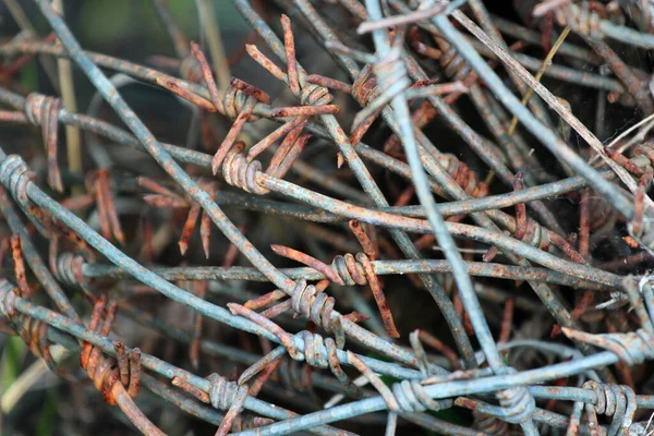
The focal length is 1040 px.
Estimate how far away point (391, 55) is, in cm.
18.1
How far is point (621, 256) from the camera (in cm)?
23.1
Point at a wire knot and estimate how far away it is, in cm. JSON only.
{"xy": [110, 366], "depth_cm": 22.7}
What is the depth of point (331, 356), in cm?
20.9
